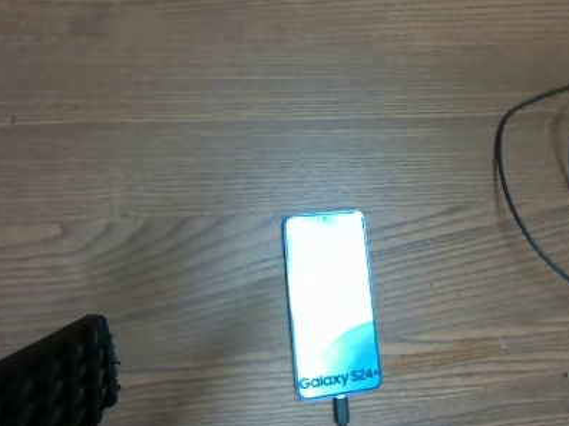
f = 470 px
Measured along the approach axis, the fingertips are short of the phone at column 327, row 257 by 28 centimeters.
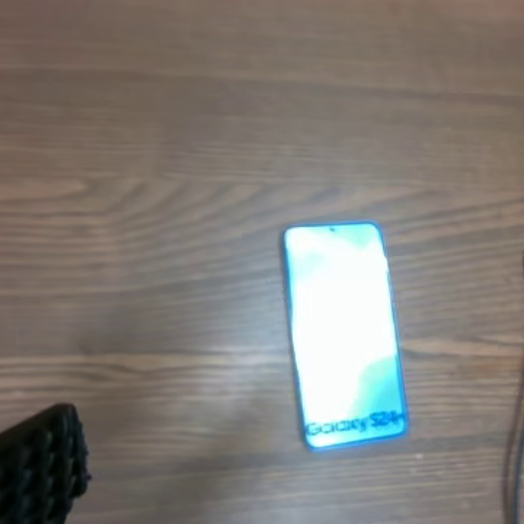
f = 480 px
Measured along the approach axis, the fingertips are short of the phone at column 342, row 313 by 22 centimeters.
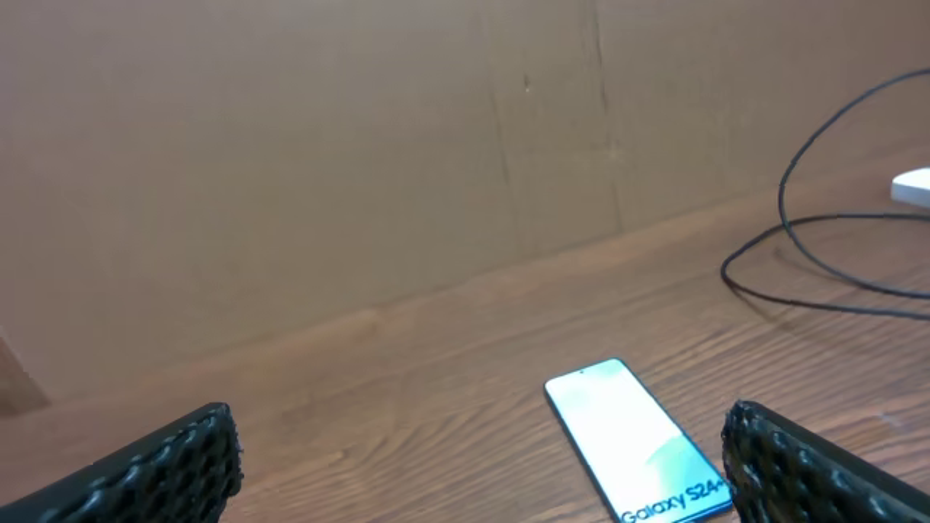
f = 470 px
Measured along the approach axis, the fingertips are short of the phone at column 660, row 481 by 14 centimeters.
